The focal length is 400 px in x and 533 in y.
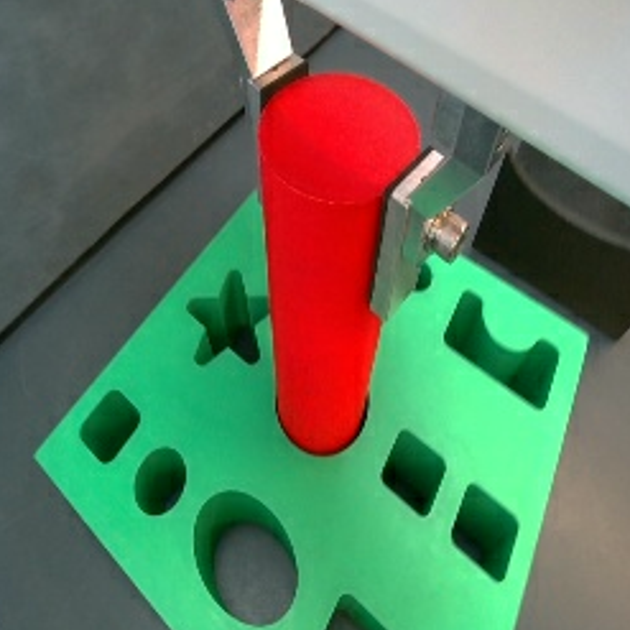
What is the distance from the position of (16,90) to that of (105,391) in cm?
20.4

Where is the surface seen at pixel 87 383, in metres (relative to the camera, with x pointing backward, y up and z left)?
(-0.280, -0.037, 0.162)

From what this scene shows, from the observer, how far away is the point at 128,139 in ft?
1.14

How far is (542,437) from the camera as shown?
8.48 inches

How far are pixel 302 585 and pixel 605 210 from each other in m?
0.34

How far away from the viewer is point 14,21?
0.29 metres

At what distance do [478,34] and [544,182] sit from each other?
350 millimetres

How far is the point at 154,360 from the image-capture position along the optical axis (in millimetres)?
232

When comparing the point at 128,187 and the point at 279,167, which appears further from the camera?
the point at 128,187

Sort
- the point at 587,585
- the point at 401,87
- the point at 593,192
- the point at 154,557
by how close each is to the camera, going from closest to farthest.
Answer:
the point at 154,557 → the point at 587,585 → the point at 593,192 → the point at 401,87

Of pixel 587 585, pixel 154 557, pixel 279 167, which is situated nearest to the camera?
pixel 279 167

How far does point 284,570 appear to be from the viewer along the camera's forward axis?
0.745 feet

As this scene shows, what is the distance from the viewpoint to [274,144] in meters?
0.12

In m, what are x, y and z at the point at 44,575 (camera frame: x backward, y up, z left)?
(-0.225, -0.113, 0.156)

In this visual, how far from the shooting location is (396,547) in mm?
190

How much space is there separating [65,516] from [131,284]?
13.8 cm

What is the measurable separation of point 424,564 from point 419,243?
13.0 cm

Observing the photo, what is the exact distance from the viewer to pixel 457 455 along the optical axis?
210 mm

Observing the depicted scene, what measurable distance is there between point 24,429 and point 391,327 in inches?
9.84

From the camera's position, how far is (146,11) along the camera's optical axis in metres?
0.35

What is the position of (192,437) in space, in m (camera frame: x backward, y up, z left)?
(-0.212, -0.049, 0.066)

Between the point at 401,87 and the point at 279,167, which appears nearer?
the point at 279,167
